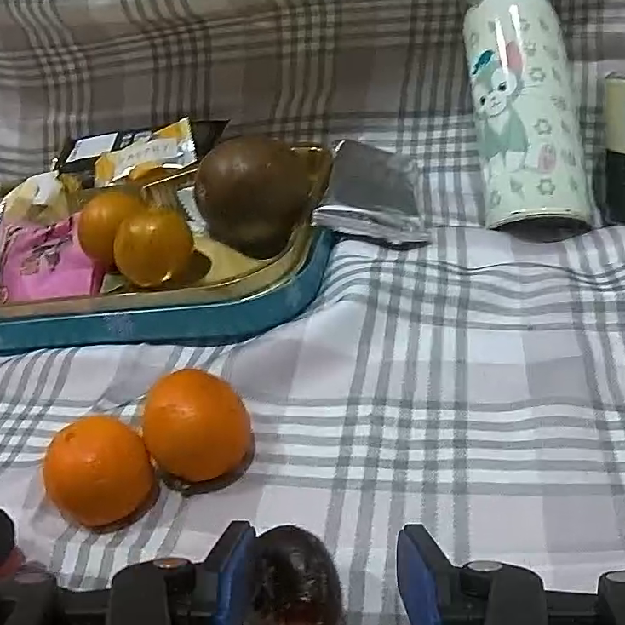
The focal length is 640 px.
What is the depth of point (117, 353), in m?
0.306
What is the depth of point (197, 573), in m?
0.099
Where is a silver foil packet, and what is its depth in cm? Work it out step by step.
Position in the image: (374, 190)
Edges: (329, 181), (423, 212)
Size in pixels = √((423 − 329)² + (212 − 181)²) = 99 px
True size ≈ 5.8 cm
Depth = focal length × true size ÷ size in pixels = 640 × 5.8 ÷ 99 = 37.5 cm
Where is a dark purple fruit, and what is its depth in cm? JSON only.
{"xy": [289, 616], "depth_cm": 16.4}
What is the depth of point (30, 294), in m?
0.320
